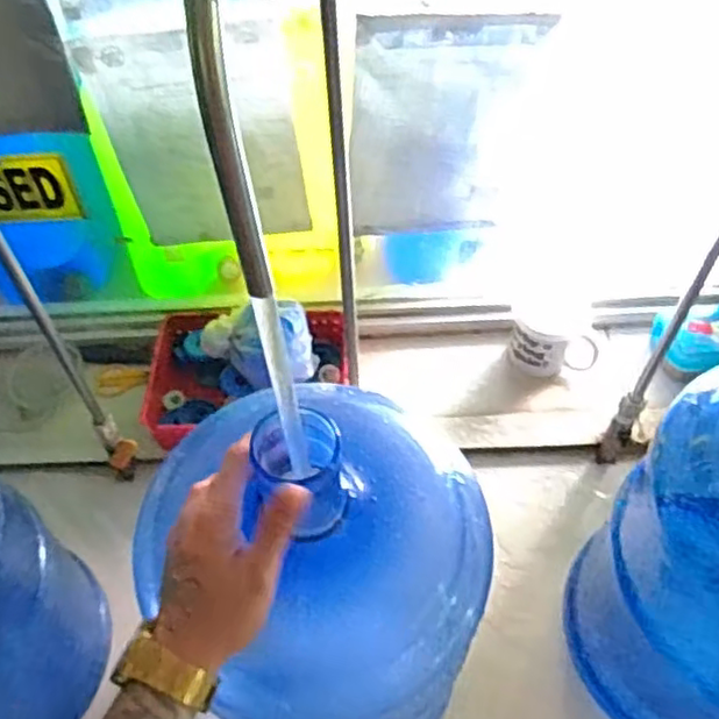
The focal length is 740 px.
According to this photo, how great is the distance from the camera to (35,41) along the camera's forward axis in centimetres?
76.5

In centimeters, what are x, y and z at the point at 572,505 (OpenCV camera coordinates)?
(25.8, 17.8, 91.7)

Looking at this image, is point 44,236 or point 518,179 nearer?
point 518,179

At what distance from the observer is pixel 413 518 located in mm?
509

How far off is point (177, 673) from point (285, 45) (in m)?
0.604

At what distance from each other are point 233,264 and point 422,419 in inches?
15.05

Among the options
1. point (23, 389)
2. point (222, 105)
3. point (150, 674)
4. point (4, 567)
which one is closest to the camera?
point (222, 105)

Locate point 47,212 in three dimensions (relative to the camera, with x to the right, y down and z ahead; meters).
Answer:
(-0.393, -0.185, 0.906)

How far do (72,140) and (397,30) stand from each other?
1.312ft

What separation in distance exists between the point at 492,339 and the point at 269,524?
0.689 meters

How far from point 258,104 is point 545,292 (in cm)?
45.0

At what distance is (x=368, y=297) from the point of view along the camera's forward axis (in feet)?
3.470

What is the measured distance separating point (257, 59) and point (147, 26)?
113mm

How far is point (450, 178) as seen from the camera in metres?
0.886

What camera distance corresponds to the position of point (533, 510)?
924mm

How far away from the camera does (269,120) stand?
32.02 inches

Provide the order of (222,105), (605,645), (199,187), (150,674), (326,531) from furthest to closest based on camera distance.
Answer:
(199,187) > (605,645) > (326,531) > (150,674) > (222,105)

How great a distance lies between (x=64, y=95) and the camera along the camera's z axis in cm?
81.9

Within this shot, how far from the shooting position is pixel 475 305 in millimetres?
1032

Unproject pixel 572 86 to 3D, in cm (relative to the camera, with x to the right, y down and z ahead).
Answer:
(22.9, -29.5, 82.7)

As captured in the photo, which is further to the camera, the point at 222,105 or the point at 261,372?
the point at 261,372

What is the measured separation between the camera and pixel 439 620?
0.499 meters

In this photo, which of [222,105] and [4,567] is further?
[4,567]
